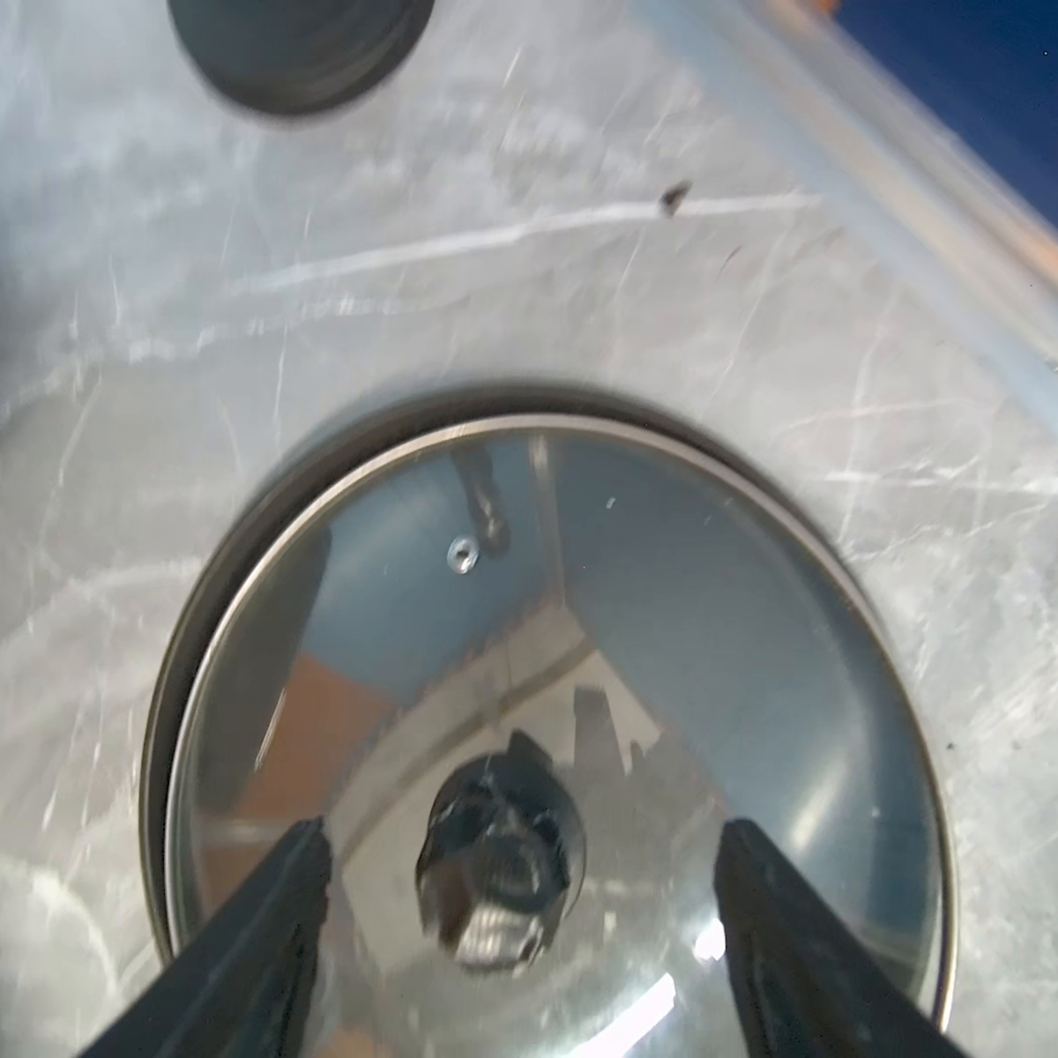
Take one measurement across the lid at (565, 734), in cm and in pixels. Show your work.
Real span ≈ 25.9 cm
Edges: (149, 740), (917, 730)
Span in pixels = √((917 − 149)² + (740 − 730)²) = 768 px
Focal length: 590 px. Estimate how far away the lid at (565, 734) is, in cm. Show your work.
Depth = focal length × real span / span in pixels = 590 × 25.9 / 768 = 19.9 cm
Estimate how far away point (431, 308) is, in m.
0.232
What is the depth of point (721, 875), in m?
0.094
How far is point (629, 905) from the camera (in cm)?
19.4
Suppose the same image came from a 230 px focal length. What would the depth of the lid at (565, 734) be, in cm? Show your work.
Depth = focal length × real span / span in pixels = 230 × 25.9 / 768 = 7.8 cm
